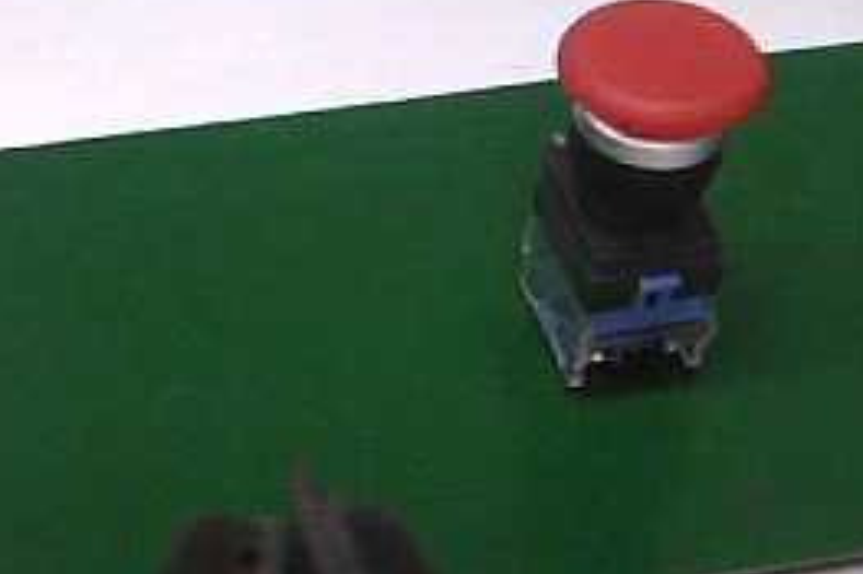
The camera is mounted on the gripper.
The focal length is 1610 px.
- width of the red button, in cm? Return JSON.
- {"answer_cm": 3.6}
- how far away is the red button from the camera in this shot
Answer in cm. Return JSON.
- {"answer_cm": 28.2}
